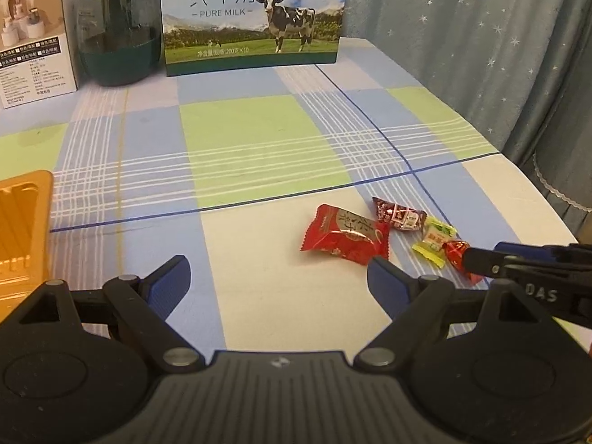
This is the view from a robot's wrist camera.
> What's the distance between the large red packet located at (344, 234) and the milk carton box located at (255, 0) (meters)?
0.356
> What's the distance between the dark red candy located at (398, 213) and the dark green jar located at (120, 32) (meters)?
0.411
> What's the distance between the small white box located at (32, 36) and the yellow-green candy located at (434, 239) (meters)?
0.546
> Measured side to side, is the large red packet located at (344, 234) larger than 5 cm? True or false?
false
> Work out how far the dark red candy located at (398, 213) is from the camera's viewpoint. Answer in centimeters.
27.9
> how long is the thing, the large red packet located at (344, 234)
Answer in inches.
2.6
